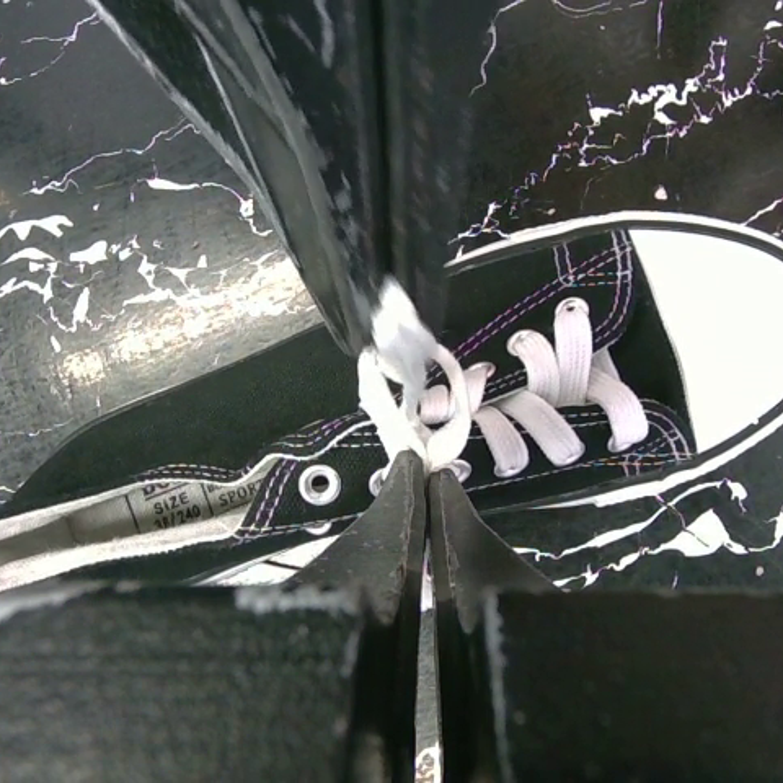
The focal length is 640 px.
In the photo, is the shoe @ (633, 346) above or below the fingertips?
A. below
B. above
B. above
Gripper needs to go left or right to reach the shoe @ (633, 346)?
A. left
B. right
B. right
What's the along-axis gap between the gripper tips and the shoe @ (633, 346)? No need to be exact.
2 inches
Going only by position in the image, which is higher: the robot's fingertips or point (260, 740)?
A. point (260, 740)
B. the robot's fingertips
B. the robot's fingertips
